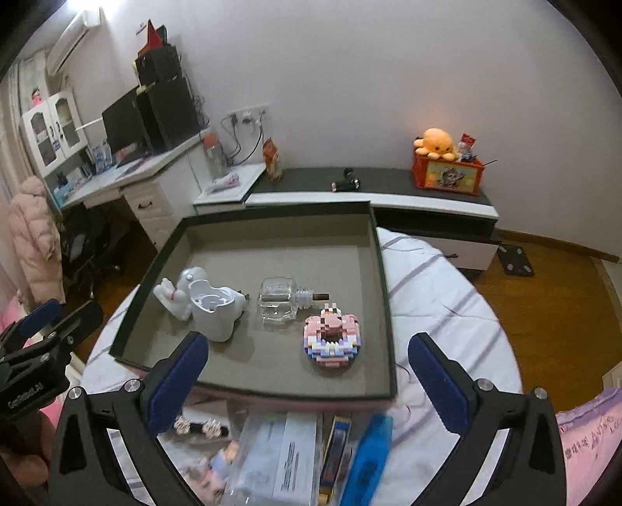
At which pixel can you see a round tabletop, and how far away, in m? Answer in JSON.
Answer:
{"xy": [439, 296], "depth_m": 0.240}

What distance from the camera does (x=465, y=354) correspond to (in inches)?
7.46

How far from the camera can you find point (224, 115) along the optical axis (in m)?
1.085

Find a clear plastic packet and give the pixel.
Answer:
(280,455)

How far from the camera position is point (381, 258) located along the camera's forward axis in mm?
222

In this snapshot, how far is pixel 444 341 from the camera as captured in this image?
0.205 m

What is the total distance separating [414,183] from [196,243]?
101.2cm

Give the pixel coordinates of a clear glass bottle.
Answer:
(282, 300)

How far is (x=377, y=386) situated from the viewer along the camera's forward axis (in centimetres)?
18.7

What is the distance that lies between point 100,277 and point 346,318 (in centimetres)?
223.4

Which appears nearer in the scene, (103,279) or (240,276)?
(240,276)

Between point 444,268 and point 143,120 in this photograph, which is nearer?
point 444,268

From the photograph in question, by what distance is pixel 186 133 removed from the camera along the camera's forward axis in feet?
3.285

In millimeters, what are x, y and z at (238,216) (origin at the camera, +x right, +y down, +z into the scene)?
(-94, -70, 319)

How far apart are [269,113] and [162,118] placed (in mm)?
550

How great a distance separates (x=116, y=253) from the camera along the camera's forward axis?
1691 millimetres

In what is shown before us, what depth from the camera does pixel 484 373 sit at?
17.0cm

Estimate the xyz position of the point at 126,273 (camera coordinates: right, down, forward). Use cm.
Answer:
(-140.5, 5.1, 149.0)

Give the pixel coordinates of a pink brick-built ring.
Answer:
[332, 341]

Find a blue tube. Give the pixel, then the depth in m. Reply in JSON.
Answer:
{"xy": [367, 455], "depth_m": 0.138}

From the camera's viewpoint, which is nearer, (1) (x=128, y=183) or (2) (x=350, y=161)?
(1) (x=128, y=183)

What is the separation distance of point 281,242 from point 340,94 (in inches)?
39.14
